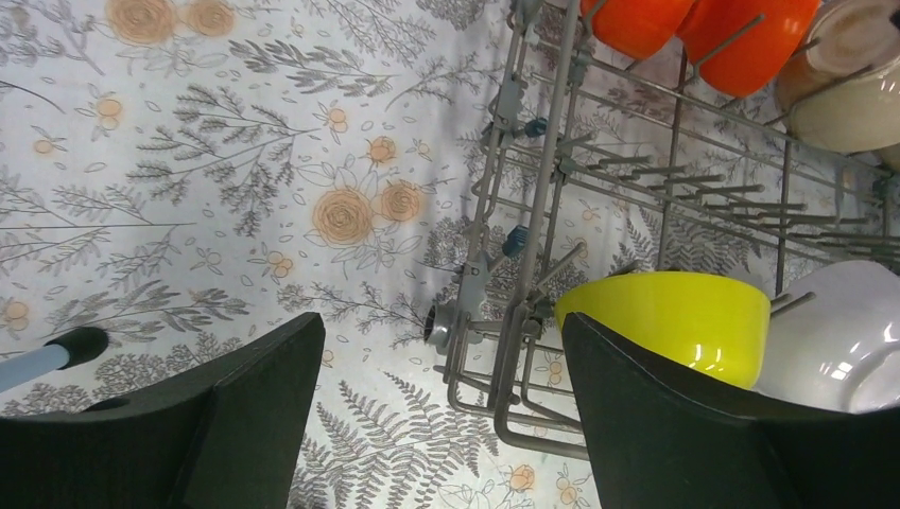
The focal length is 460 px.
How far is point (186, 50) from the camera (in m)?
0.30
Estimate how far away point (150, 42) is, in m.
0.29
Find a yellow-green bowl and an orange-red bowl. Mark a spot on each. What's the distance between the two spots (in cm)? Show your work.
Yellow-green bowl: pixel (692, 315), depth ≈ 20.9 cm
Orange-red bowl: pixel (633, 23), depth ≈ 27.6 cm
Gap across the image ≈ 17.0 cm
Depth gap = 27.6 − 20.9 = 6.7 cm
Distance = √(gap across the image² + depth gap²) = √(17.0² + 6.7²) = 18.3 cm
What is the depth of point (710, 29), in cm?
29.7
